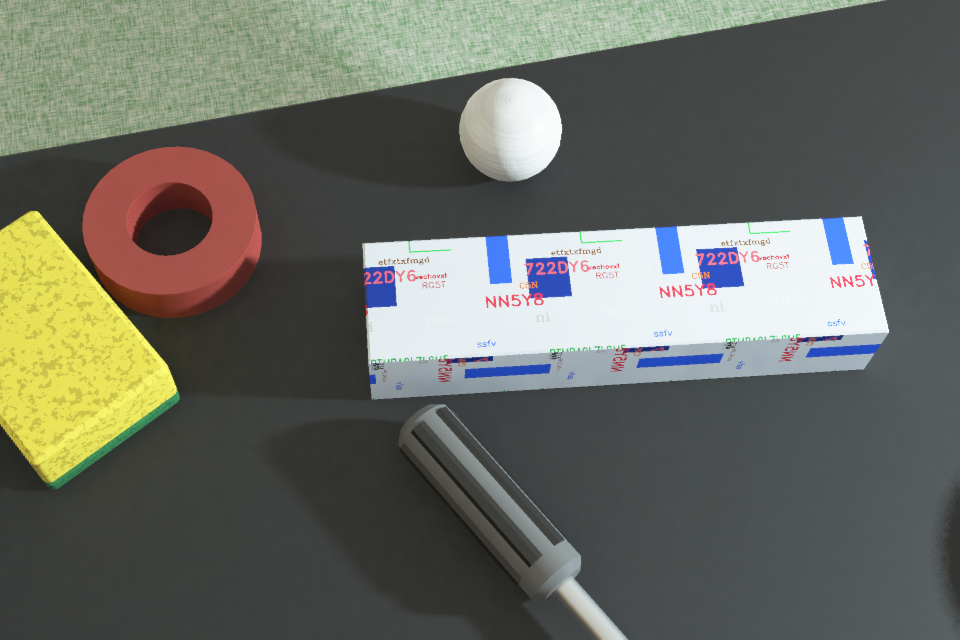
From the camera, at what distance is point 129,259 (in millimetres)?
503

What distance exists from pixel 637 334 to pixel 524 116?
3.79 inches

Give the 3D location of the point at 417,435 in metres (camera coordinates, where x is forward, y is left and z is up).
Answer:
(0.472, 0.022, -0.040)

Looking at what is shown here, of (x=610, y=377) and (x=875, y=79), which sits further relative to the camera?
(x=875, y=79)

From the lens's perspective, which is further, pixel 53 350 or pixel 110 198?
pixel 110 198

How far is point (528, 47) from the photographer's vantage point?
1.725m

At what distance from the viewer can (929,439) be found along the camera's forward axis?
1.647 feet

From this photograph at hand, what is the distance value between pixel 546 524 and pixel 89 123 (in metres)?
1.326

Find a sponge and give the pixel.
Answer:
(68,358)

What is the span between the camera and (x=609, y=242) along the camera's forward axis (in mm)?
497

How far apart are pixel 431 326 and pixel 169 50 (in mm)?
1324

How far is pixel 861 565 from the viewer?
480 millimetres

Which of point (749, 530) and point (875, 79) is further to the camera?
point (875, 79)

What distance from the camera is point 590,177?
548 millimetres

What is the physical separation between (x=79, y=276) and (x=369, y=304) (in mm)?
105

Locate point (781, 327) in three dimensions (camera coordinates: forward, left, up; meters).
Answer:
(0.483, -0.107, -0.003)

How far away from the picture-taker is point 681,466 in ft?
1.620

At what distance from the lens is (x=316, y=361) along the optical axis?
0.508 meters
